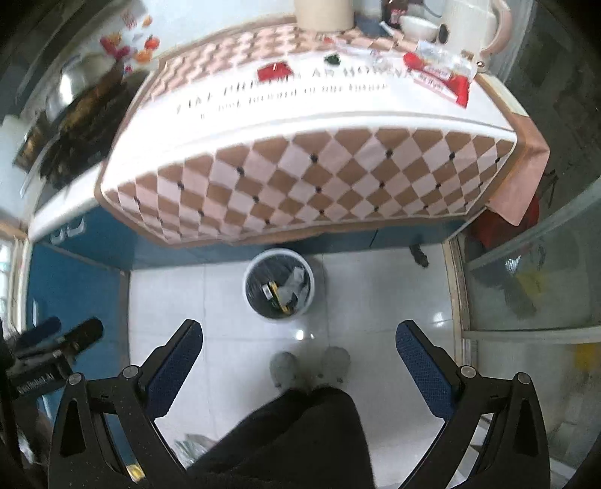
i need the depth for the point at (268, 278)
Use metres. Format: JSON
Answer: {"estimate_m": 0.928}
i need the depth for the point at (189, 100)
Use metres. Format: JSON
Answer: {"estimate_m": 0.376}
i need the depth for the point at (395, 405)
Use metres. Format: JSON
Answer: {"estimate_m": 0.814}
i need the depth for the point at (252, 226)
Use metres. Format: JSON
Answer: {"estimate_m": 0.569}
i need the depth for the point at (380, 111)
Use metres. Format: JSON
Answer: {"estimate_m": 0.310}
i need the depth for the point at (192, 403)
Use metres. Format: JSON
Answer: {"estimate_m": 0.908}
